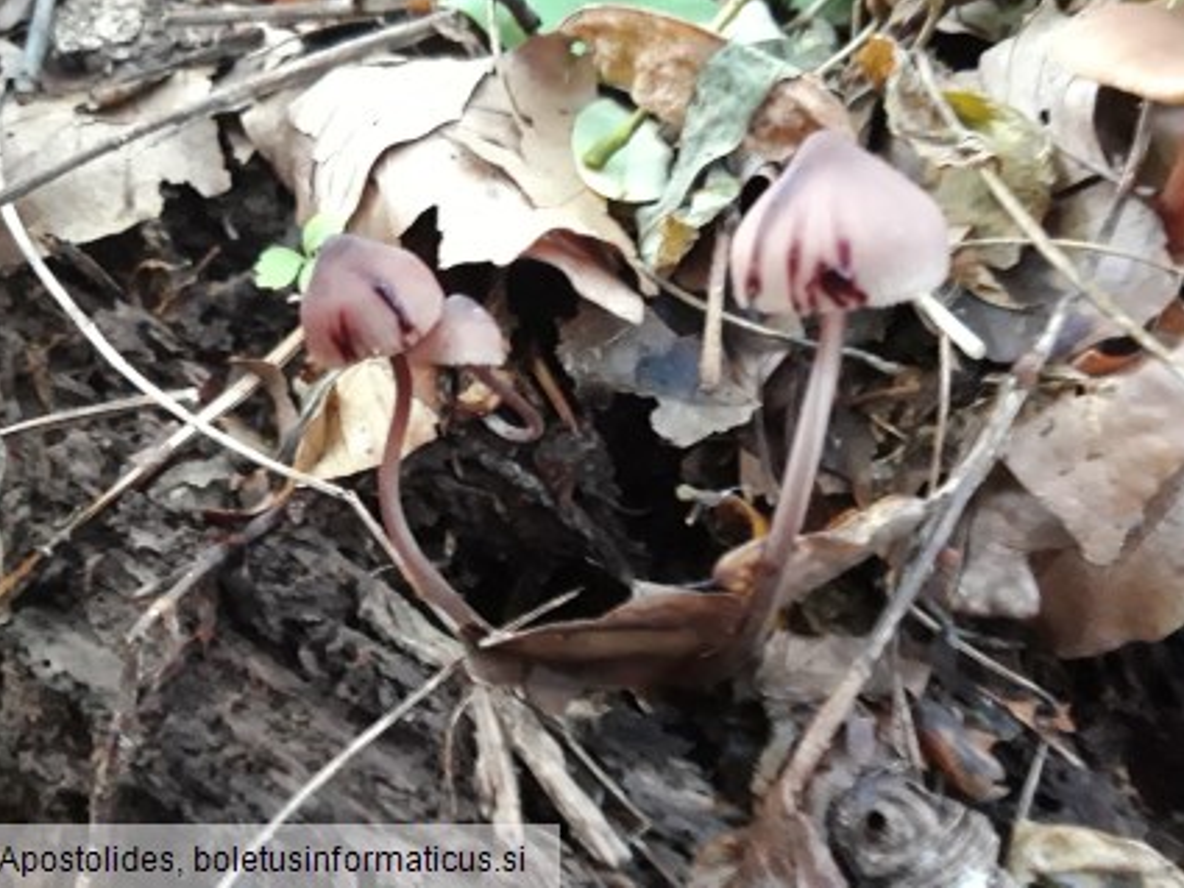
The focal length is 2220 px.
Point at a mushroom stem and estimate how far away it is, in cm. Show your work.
Location: (798, 474)
Edges: (750, 641), (839, 313)
Size in pixels = √((839 - 750)² + (641 - 313)²) = 340 px
True size ≈ 4.0 cm
Depth = focal length × true size / size in pixels = 2220 × 4.0 / 340 = 26.1 cm
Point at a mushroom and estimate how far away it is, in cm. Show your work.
Location: (828, 276)
Edges: (745, 644), (856, 143)
Size in pixels = √((856 - 745)² + (644 - 143)²) = 513 px
True size ≈ 5.7 cm
Depth = focal length × true size / size in pixels = 2220 × 5.7 / 513 = 24.7 cm
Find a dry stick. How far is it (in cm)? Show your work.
Location: (917, 566)
Edges: (778, 805), (1068, 299)
Size in pixels = √((1068 - 778)² + (805 - 299)²) = 583 px
True size ≈ 7.3 cm
Depth = focal length × true size / size in pixels = 2220 × 7.3 / 583 = 27.8 cm
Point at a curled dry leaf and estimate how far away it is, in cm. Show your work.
Location: (458, 162)
Edges: (249, 115), (628, 235)
Size in pixels = √((628 - 249)² + (235 - 115)²) = 398 px
True size ≈ 5.9 cm
Depth = focal length × true size / size in pixels = 2220 × 5.9 / 398 = 32.9 cm
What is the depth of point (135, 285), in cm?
34.2
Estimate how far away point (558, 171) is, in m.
0.324
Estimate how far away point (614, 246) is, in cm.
31.3
